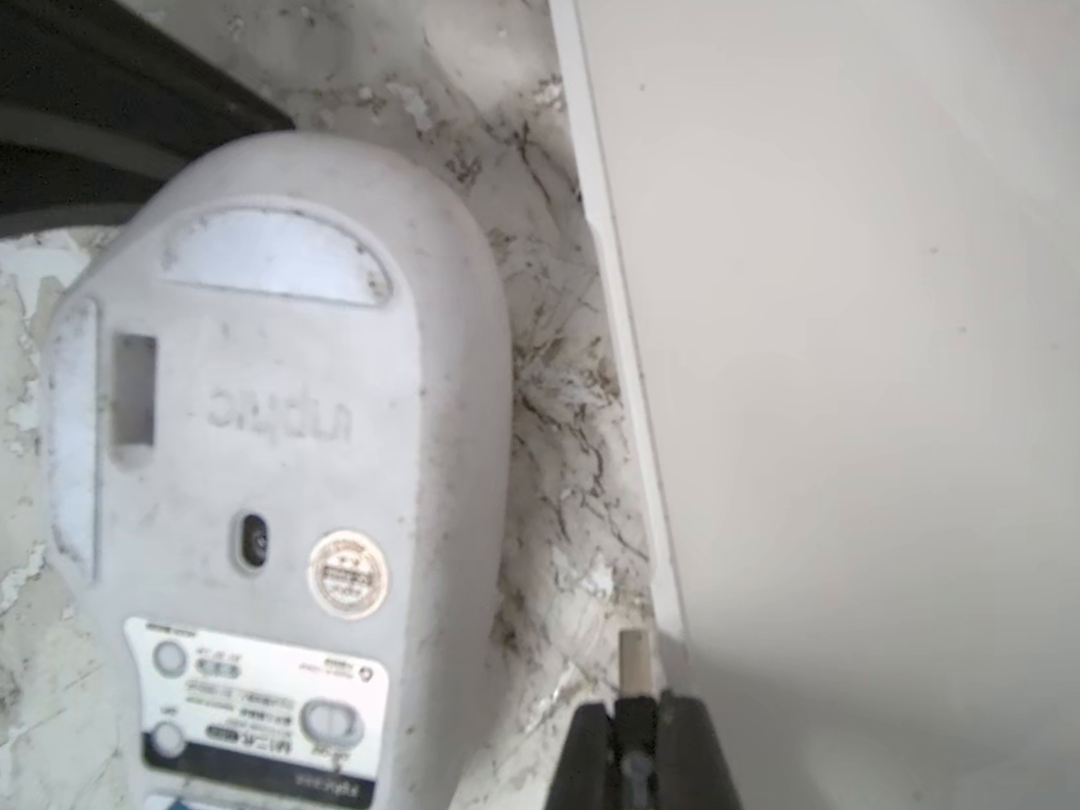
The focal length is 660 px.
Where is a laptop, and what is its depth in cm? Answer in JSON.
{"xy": [1066, 96], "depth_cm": 9.4}
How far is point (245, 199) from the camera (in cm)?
8.7
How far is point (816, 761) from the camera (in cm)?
10.0
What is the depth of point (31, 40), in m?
0.076
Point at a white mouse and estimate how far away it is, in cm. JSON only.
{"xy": [279, 346], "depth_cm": 8.6}
